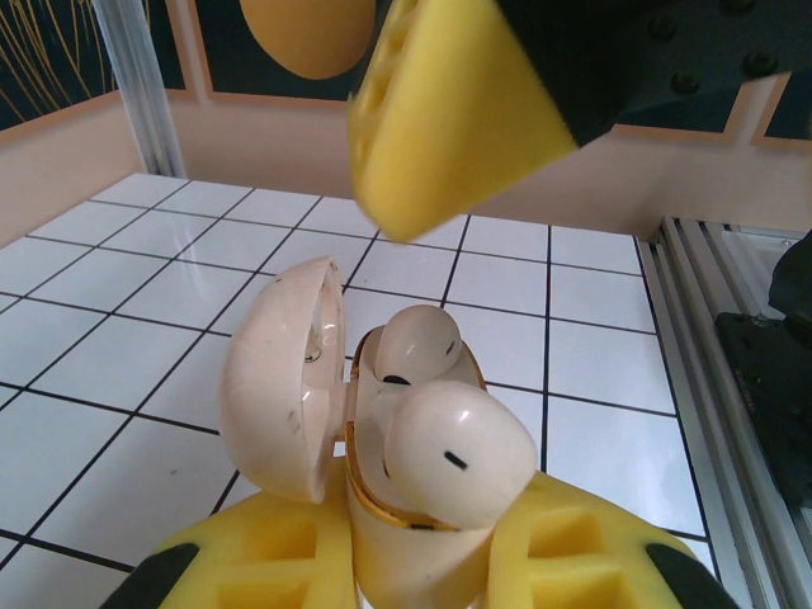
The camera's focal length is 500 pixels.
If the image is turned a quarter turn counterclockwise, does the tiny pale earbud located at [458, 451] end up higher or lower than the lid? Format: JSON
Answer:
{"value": "higher"}
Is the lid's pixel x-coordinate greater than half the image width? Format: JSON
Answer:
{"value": "no"}
